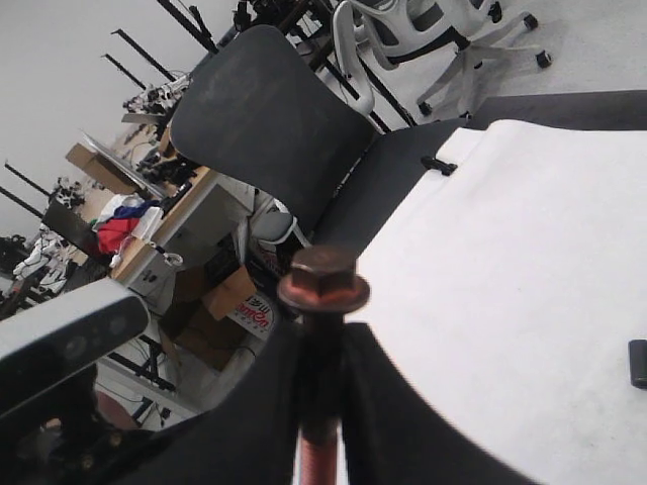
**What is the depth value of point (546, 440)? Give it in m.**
0.40 m.

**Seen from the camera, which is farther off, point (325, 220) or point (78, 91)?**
Point (78, 91).

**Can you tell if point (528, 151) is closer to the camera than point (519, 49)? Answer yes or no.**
Yes.

